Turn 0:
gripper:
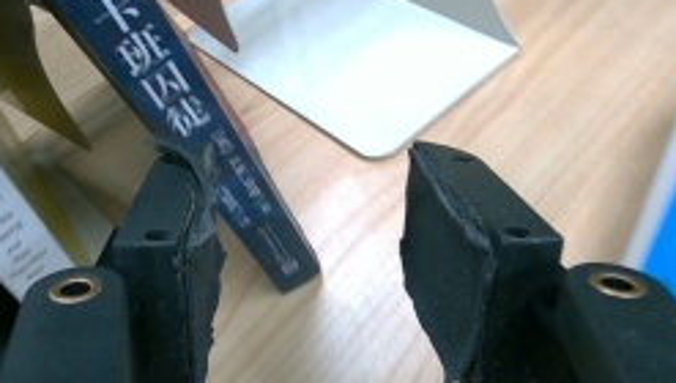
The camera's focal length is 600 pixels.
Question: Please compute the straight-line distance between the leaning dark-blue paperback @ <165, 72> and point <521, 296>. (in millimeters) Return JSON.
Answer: {"result_mm": 83}

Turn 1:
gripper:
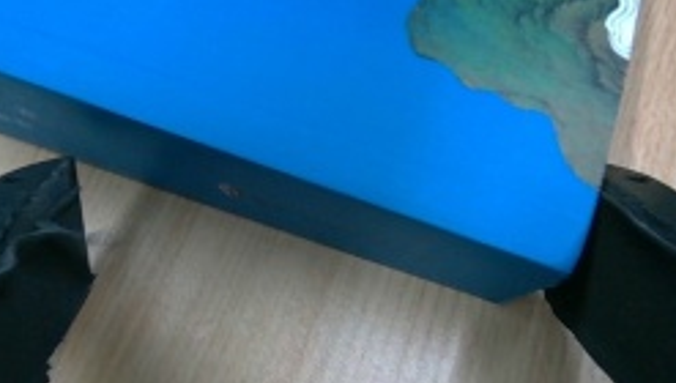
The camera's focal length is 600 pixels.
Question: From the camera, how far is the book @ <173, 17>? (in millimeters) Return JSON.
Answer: {"result_mm": 81}

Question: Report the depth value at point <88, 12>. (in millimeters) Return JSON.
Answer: {"result_mm": 79}

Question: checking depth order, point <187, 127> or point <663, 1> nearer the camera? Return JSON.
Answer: {"result": "point <187, 127>"}

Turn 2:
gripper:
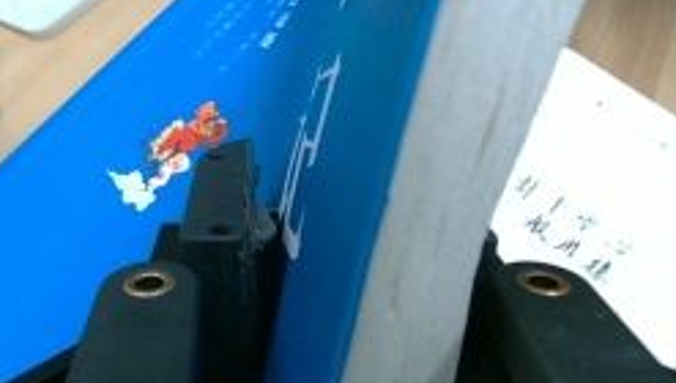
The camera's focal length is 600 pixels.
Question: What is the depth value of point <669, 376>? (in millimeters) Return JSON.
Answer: {"result_mm": 64}

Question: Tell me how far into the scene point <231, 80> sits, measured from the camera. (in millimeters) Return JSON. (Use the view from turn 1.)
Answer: {"result_mm": 79}

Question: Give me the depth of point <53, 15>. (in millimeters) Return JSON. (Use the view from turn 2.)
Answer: {"result_mm": 293}

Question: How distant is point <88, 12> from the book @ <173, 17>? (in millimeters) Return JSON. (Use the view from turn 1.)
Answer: {"result_mm": 12}

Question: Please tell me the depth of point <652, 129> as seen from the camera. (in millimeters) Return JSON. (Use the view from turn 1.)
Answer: {"result_mm": 124}

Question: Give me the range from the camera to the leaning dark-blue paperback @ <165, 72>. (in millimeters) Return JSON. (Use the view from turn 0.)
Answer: {"result_mm": 123}

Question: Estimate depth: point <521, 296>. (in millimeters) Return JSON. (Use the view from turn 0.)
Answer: {"result_mm": 81}

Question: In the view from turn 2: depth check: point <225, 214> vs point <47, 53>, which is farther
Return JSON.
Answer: {"result": "point <47, 53>"}

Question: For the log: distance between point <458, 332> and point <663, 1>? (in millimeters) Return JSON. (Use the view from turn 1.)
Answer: {"result_mm": 90}

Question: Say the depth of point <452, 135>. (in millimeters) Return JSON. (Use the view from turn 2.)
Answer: {"result_mm": 67}

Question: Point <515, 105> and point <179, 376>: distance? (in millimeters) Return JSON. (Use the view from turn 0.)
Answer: {"result_mm": 191}

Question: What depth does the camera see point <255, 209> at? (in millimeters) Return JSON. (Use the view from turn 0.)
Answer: {"result_mm": 162}

